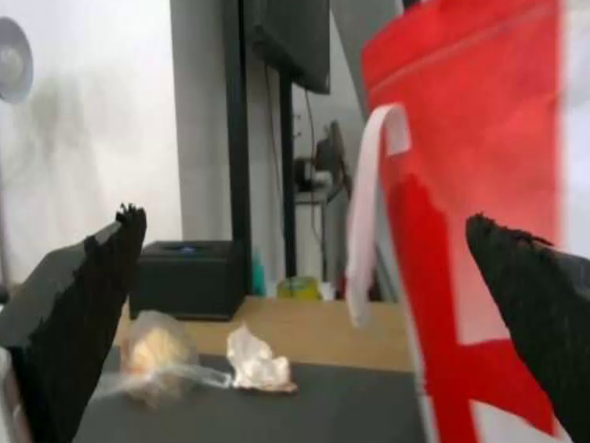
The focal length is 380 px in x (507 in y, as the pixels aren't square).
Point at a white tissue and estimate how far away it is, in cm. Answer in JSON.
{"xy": [262, 372], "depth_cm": 47.8}
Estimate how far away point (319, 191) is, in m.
2.131
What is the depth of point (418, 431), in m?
0.401
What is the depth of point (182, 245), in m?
0.790
